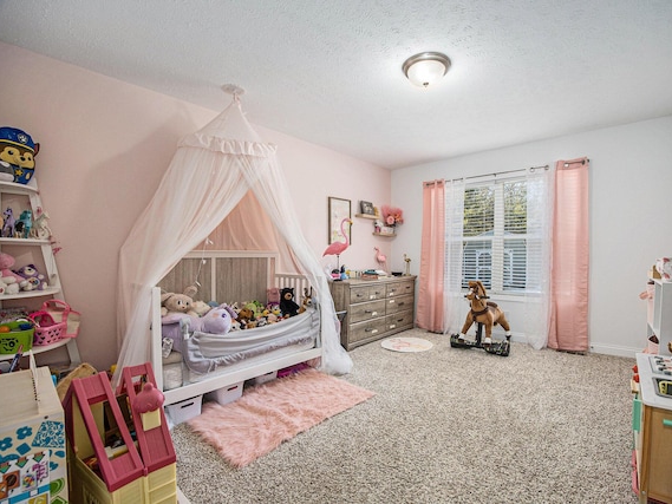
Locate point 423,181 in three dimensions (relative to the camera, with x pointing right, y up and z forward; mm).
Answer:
(1326, 1066, 4880)

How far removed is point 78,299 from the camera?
2.51m

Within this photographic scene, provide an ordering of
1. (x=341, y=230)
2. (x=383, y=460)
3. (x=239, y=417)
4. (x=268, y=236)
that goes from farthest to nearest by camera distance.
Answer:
(x=341, y=230)
(x=268, y=236)
(x=239, y=417)
(x=383, y=460)

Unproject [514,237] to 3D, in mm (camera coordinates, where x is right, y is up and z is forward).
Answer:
(2271, 181, 4053)

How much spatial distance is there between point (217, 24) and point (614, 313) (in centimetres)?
443

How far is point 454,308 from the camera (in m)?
4.43

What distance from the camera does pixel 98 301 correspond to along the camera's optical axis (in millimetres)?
2586

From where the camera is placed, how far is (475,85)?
8.40ft

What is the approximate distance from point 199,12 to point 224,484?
2504 millimetres

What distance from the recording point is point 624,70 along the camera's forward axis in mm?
2279

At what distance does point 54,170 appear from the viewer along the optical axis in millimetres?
2426

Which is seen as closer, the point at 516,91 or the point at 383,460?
the point at 383,460

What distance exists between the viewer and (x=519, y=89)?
8.52 feet

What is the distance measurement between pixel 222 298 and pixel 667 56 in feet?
12.9

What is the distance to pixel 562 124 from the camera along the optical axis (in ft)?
10.9

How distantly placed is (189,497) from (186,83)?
2.77 m

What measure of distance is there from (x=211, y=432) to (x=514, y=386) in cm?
236

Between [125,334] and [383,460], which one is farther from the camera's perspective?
[125,334]

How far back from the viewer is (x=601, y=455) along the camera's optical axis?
5.79ft

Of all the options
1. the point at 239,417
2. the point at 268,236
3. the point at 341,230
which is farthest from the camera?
the point at 341,230

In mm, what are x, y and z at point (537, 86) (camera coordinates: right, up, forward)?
(1622, 1324, 2547)

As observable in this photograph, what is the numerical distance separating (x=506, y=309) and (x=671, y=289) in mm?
2385
